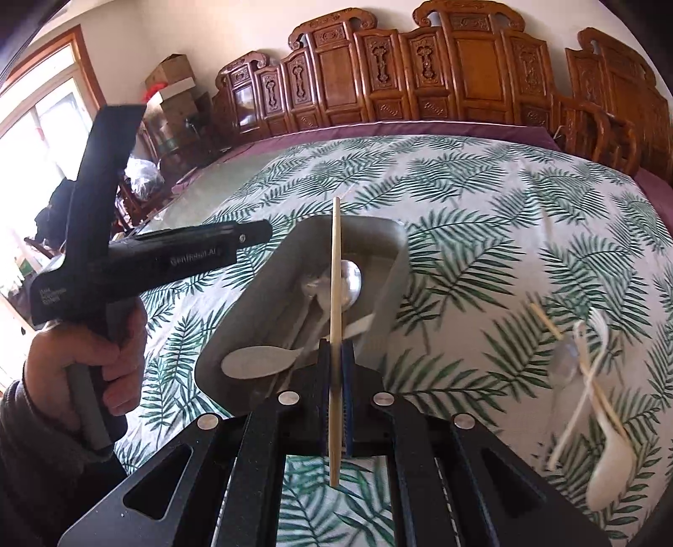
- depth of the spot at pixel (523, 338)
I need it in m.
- Depth: 0.174 m.
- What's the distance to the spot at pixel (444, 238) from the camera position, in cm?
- I'd say 27.4 cm.
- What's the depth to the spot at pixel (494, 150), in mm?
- Around 401 mm.
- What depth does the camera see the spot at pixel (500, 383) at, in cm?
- Depth: 15.8 cm.
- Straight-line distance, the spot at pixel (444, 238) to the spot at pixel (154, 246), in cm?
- That's roughly 27.5 cm.
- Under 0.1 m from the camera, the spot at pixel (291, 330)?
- No.
